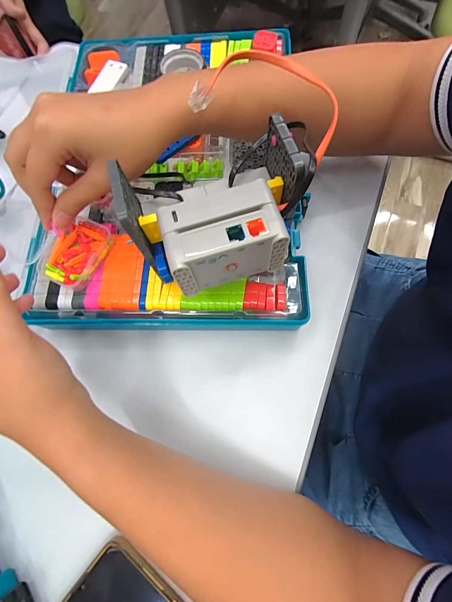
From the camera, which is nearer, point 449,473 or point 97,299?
point 449,473

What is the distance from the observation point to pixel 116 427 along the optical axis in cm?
19.4

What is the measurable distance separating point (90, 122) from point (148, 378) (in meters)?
0.208

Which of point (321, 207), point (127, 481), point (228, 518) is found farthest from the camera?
point (321, 207)

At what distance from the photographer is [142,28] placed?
4.867 ft

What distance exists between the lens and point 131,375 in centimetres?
27.9

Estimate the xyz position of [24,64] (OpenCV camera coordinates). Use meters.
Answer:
(-0.265, -0.312, 0.390)

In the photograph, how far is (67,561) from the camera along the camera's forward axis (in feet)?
0.792

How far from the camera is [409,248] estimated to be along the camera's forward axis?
0.940 meters

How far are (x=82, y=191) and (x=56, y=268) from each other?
0.080 m

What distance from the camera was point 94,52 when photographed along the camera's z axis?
1.174 feet

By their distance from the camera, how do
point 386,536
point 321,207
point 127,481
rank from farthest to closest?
point 386,536 → point 321,207 → point 127,481

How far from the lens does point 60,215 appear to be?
9.35 inches

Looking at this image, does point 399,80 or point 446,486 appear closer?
point 446,486

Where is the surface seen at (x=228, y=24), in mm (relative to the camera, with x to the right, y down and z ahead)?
(10, -1197, 1282)

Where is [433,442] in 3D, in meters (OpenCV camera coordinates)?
(0.148, 0.101, 0.212)

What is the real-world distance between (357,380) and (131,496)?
12.88 inches

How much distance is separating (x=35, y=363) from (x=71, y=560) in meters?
0.199

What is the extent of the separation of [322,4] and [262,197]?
1518mm

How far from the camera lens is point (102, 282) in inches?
10.61

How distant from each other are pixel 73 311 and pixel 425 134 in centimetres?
34.6

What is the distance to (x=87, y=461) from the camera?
167 mm
